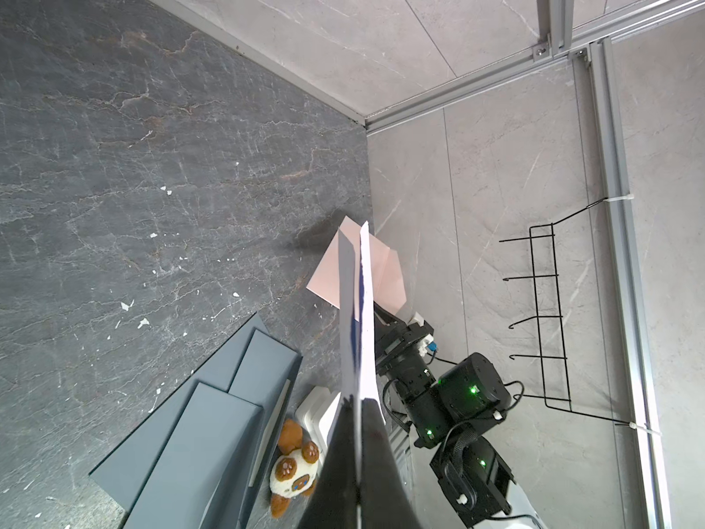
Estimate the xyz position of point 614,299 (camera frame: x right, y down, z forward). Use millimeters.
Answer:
(479, 59, 532)

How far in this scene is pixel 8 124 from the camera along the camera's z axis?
254 millimetres

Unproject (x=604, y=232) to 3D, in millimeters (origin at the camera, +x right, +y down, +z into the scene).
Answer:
(467, -57, 534)

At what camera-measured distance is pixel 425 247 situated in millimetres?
746

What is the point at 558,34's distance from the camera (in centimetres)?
48.1

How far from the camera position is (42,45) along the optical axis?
273 mm

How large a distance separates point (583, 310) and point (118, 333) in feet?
2.387

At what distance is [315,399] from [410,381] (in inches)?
7.36

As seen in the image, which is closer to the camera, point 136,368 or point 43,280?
point 43,280

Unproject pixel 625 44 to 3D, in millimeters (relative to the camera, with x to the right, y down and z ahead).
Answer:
(481, -362, 493)

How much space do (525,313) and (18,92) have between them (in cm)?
78.8

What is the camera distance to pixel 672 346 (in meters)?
0.492

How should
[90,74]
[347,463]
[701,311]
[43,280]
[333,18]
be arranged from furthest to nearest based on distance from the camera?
1. [701,311]
2. [333,18]
3. [90,74]
4. [43,280]
5. [347,463]

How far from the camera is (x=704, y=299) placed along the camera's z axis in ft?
1.527

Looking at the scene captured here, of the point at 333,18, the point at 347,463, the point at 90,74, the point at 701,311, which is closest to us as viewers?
the point at 347,463

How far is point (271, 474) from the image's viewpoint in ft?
1.429

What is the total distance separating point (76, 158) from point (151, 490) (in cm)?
32.5

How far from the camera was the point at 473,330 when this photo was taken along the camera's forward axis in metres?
0.690

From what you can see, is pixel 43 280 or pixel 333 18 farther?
pixel 333 18

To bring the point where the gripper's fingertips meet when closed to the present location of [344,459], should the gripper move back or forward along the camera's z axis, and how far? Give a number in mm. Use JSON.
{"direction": "back", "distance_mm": 26}

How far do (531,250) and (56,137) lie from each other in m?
0.731

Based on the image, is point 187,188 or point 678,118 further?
point 678,118

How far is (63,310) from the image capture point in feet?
0.906

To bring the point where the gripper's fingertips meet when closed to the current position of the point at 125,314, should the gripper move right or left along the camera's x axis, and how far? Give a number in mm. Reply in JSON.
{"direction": "left", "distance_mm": 237}

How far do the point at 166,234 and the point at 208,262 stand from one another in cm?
5.8

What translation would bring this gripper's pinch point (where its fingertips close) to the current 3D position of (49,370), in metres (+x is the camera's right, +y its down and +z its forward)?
(-0.267, 0.039, 0.171)

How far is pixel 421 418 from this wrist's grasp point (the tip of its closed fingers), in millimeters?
324
